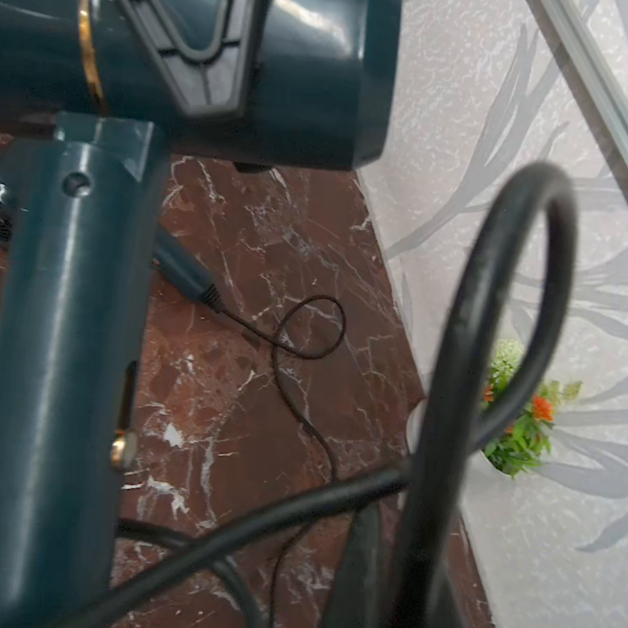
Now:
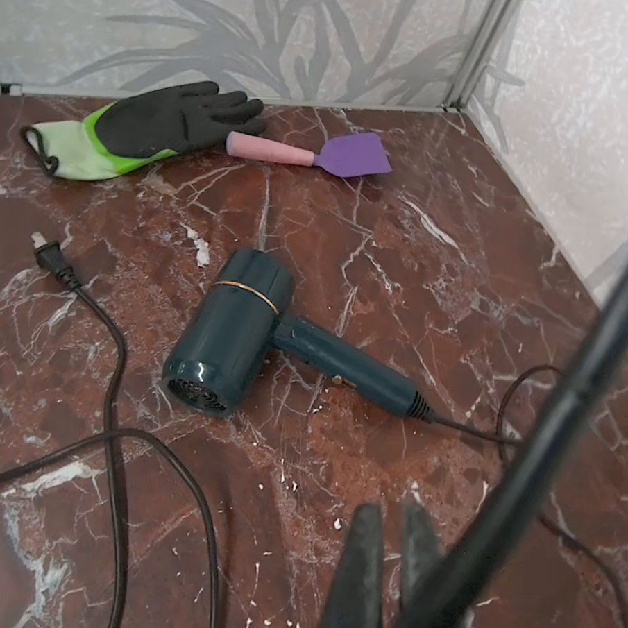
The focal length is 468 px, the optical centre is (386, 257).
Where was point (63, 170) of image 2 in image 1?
out of view
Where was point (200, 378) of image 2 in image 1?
out of view
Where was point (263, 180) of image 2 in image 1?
hidden
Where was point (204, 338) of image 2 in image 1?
[12, 166]
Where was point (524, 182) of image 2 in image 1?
hidden
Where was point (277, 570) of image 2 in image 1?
hidden
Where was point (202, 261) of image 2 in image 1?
hidden
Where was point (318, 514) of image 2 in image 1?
hidden
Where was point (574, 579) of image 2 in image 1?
[304, 453]
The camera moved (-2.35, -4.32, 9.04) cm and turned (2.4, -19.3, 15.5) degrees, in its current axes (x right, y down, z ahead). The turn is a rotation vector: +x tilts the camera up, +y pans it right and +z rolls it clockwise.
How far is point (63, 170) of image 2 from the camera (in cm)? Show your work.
Same point in image 1: out of view, so can't triangulate
Estimated depth ≈ 44.6 cm
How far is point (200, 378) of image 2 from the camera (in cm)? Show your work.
Same point in image 1: out of view, so can't triangulate
Estimated depth ≈ 33.5 cm
